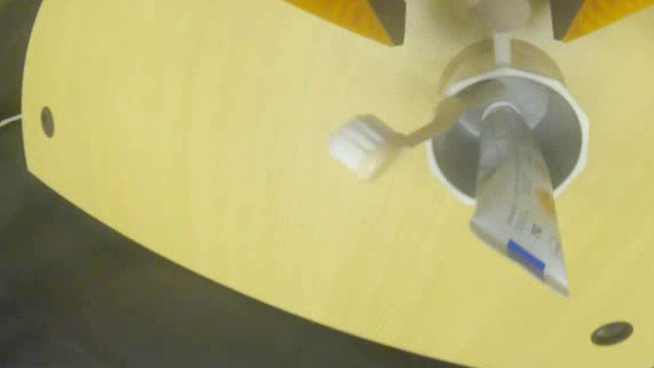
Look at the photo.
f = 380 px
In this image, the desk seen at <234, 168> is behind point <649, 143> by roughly 0.16 m.
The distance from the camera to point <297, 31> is 0.30 m.
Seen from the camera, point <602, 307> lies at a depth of 0.36 m.
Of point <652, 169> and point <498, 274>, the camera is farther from point <498, 274>.
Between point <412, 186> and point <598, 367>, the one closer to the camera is point <412, 186>.
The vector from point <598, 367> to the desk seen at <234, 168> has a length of 0.63 m.
